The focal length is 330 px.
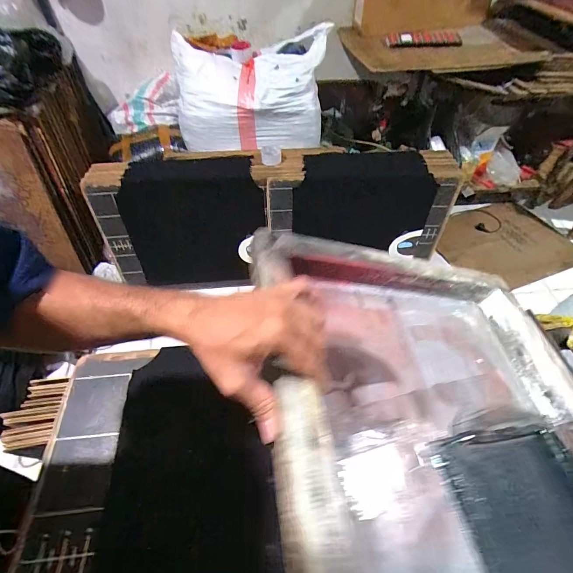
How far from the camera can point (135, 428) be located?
1.760 ft

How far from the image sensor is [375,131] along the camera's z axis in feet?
5.89

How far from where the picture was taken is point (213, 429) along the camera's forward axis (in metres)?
0.53

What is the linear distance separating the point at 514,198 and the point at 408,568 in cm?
264.5

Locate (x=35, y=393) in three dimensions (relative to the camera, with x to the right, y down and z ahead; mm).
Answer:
(-570, 243, 738)

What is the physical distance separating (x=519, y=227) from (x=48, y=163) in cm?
253.9

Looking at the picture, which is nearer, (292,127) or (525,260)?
(292,127)

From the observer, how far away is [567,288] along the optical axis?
1.74m

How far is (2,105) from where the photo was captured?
115.9 cm

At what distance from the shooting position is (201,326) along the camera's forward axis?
10.97 inches

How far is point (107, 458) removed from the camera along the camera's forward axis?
507mm

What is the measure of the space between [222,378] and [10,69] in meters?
1.59

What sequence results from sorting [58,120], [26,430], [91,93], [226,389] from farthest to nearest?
1. [91,93]
2. [58,120]
3. [26,430]
4. [226,389]

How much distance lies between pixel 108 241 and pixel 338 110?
5.327 feet

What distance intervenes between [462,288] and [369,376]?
277mm

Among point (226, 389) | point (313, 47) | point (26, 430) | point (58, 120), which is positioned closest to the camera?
point (226, 389)

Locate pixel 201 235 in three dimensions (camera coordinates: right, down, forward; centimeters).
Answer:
(-37.9, -22.7, 145.0)

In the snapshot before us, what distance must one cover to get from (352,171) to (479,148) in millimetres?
1274

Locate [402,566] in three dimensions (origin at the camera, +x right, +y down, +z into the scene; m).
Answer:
(0.096, 0.232, 0.270)

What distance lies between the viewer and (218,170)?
1.33 meters

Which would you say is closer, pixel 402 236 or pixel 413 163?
pixel 413 163

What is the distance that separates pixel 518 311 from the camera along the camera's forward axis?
0.55 metres
